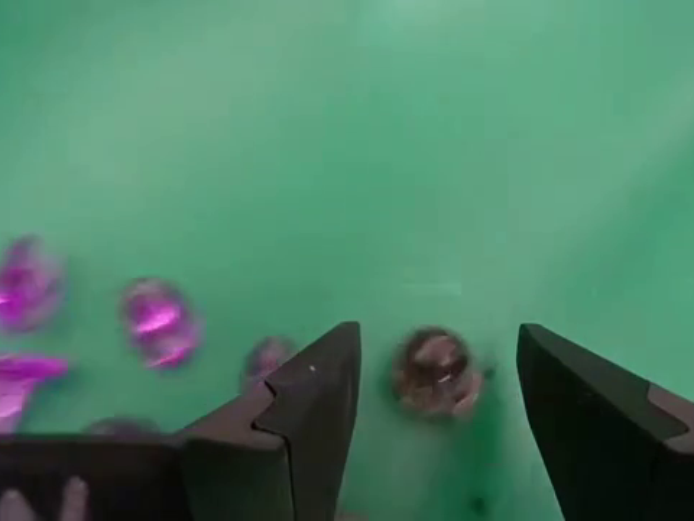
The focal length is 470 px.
Seen from the camera, the spot at pixel [55, 107] lies at a depth of 0.154 m.
Seen from the camera, the spot at pixel [145, 378] lies at a depth of 0.120 m.
Seen from the camera, the spot at pixel [25, 426] lies at a depth of 0.115 m.
Seen from the camera, the spot at pixel [599, 235] lies at a depth of 0.141 m.
Seen from the camera, the spot at pixel [88, 355] lies at a depth of 0.122 m.
Seen from the camera, the spot at pixel [353, 119] lies at a depth of 0.157 m.
The spot at pixel [252, 366] lies at a distance from the spot at pixel [55, 107] of about 0.104 m.
The camera depth at the spot at pixel [252, 366] is 0.122 m.
